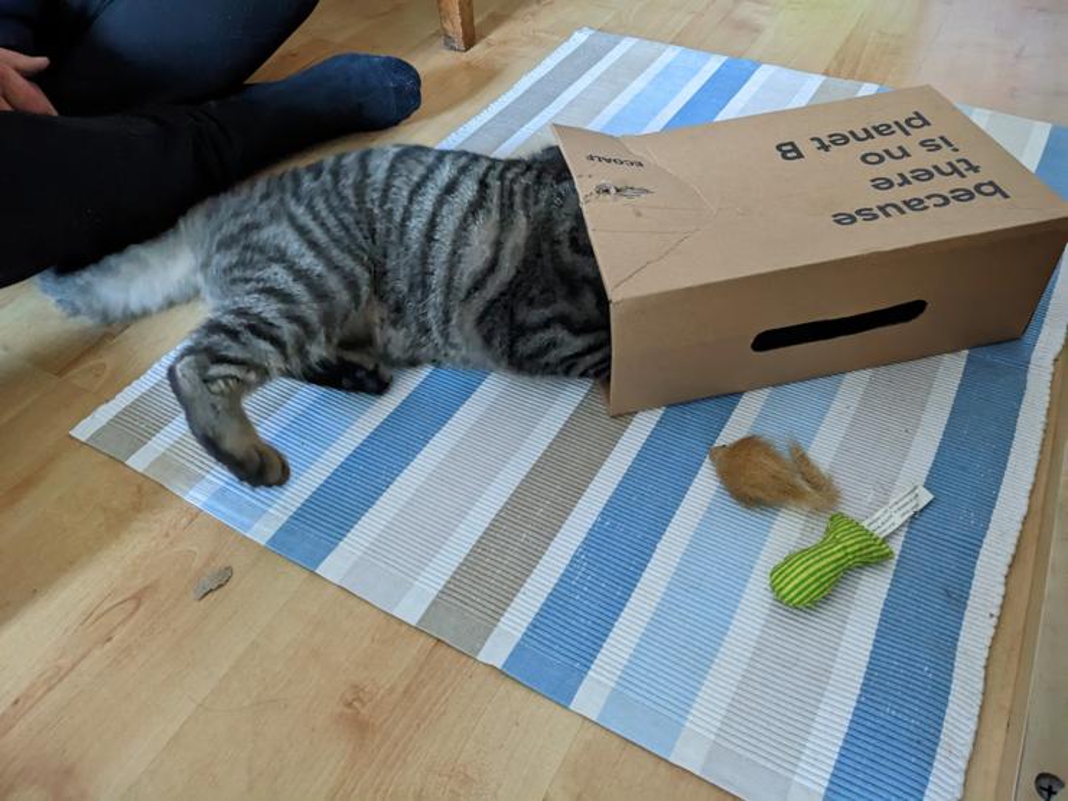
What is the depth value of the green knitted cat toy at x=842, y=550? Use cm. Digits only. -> 60.8
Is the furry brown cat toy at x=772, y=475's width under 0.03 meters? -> No.
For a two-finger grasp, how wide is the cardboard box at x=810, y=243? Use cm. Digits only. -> 16.1
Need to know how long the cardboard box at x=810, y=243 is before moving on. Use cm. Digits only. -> 28.8
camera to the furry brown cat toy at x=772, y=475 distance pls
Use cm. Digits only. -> 65.6
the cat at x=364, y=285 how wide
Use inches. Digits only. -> 6.4
